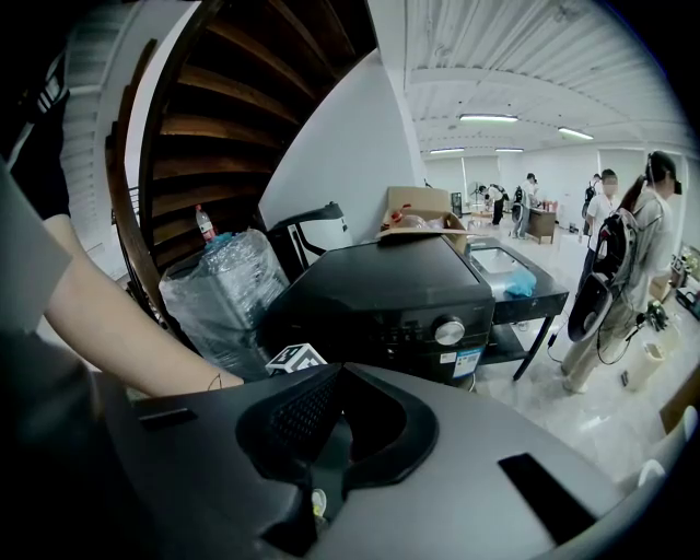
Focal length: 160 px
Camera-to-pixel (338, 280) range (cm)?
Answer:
51.0
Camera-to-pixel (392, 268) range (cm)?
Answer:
48.6
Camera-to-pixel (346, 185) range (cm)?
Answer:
142.1
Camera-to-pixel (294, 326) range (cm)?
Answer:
43.6
